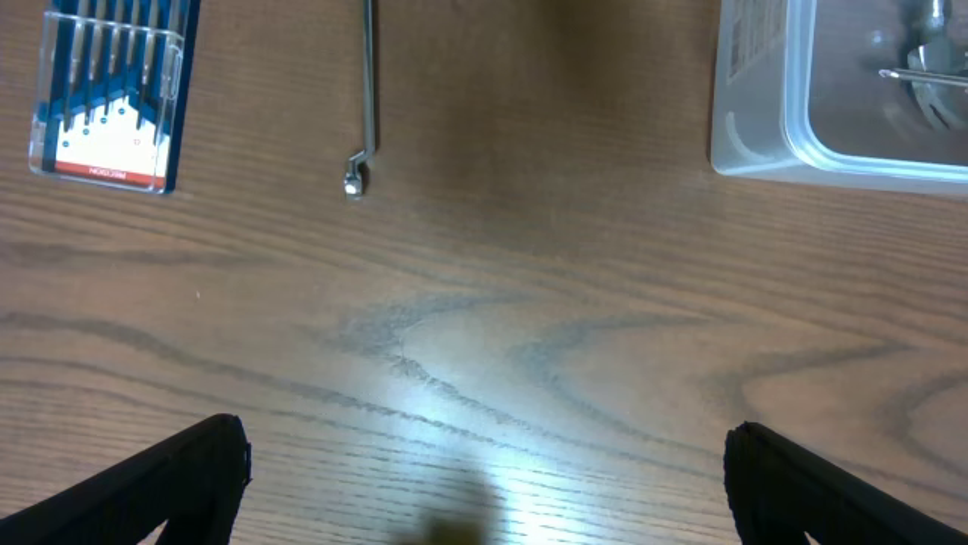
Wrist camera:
fingers to the container @ x=802, y=141 how far
Measure in centimetres. No need to be exact. Say it as you would aloud. Sixteen centimetres.
